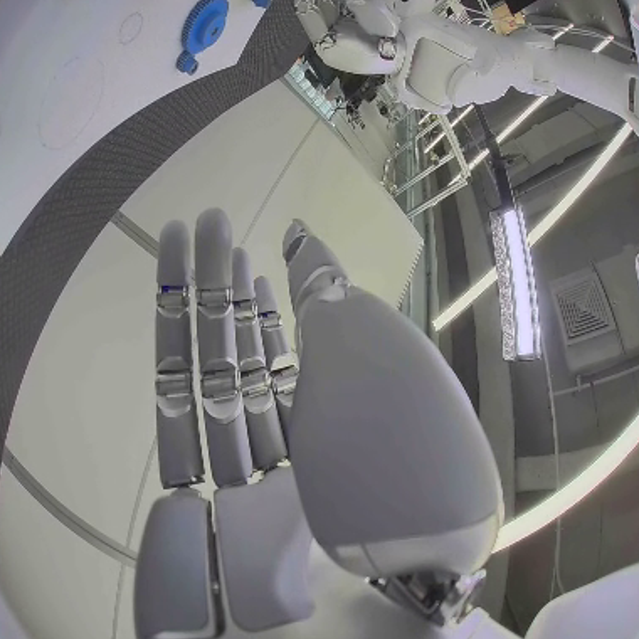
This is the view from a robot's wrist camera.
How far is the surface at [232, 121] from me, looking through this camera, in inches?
39.2 in.
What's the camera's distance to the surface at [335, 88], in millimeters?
1521 mm.
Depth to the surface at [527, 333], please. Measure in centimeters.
45.6 cm.
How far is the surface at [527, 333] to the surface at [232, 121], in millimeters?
1442 mm.
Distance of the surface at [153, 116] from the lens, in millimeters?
198 mm.
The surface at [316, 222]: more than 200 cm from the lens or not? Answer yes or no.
No.
